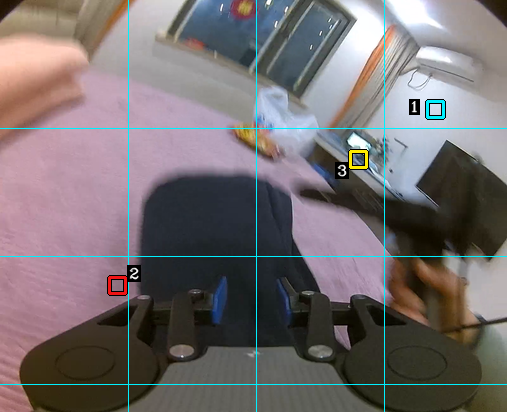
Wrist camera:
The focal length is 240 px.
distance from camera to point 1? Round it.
156 cm
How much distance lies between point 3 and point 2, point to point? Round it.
210 cm
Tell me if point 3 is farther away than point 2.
Yes
